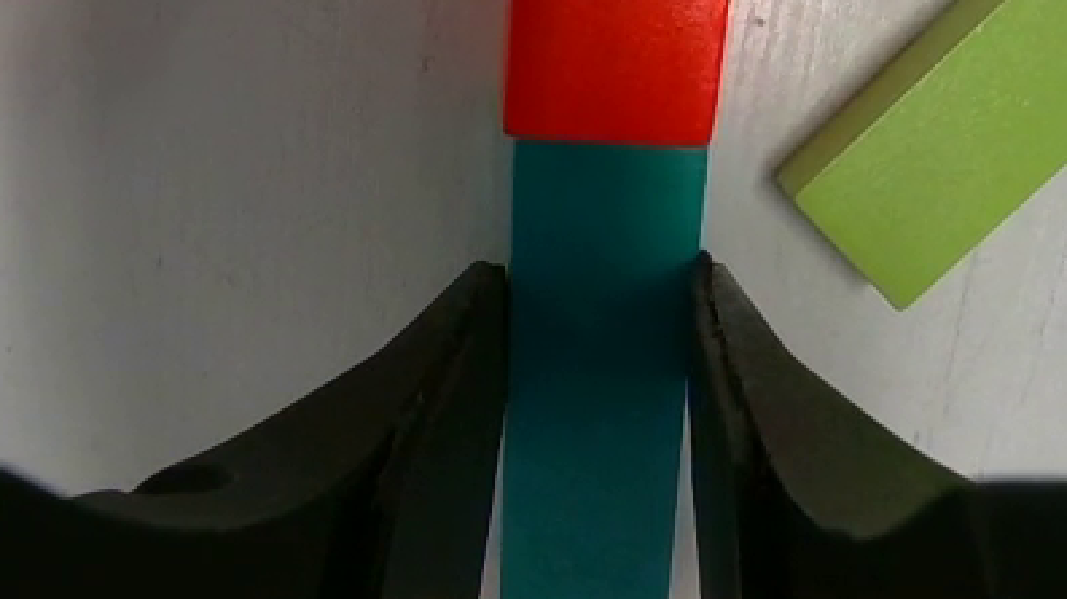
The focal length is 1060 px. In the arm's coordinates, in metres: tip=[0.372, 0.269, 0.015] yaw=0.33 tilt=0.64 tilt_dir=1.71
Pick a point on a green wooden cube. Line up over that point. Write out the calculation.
Green wooden cube: at (1033, 63)
Spot straight below the gripper: (598, 288)
Gap right in the image ≈ 0.056 m
Gap up in the image ≈ 0.034 m
Image right, in the arm's axes = (cos(yaw), sin(yaw)) = (cos(0.33), sin(0.33)) = (0.946, 0.324)
Image up, in the arm's axes = (-sin(yaw), cos(yaw)) = (-0.324, 0.946)
Move = gap right · image right + gap up · image up = 0.056 · (0.946, 0.324) + 0.034 · (-0.324, 0.946) = (0.042, 0.050) m
Goal = tip + move = (0.372, 0.269) + (0.042, 0.050) = (0.414, 0.319) m
Length of the move = √(0.042² + 0.050²) = 0.065 m
Already lined up (within 0.02 m)? 0.065 ≥ 0.02, so no
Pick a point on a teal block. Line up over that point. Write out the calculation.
Teal block: at (603, 216)
Spot straight below the gripper: (598, 288)
Gap right in the image ≈ -0.001 m
Gap up in the image ≈ 0.013 m
Image right, in the arm's axes = (cos(yaw), sin(yaw)) = (cos(0.33), sin(0.33)) = (0.946, 0.324)
Image up, in the arm's axes = (-sin(yaw), cos(yaw)) = (-0.324, 0.946)
Move = gap right · image right + gap up · image up = -0.001 · (0.946, 0.324) + 0.013 · (-0.324, 0.946) = (-0.005, 0.012) m
Goal = tip + move = (0.372, 0.269) + (-0.005, 0.012) = (0.367, 0.281) m
Length of the move = √((-0.005)² + 0.012²) = 0.013 m
Already lined up (within 0.02 m)? 0.013 < 0.02, so yes
